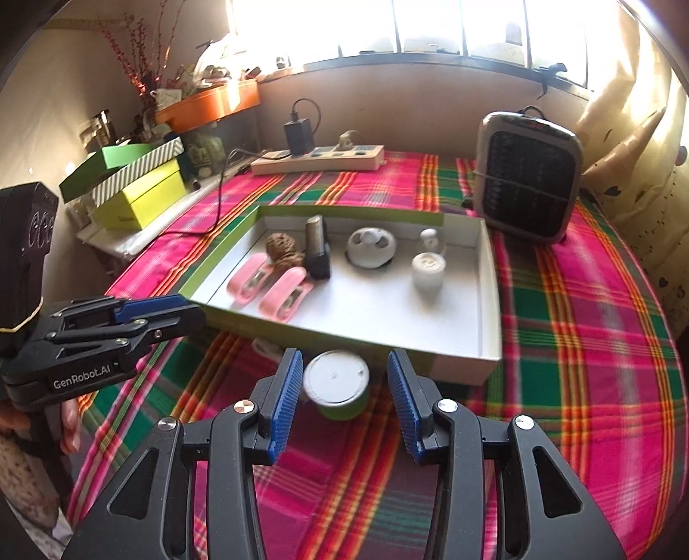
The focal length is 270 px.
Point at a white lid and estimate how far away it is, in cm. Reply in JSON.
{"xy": [336, 378], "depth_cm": 13.4}
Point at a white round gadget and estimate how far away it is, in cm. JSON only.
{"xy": [371, 247], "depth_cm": 22.9}
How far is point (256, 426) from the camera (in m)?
0.07
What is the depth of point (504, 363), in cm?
15.4
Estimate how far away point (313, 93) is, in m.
0.50
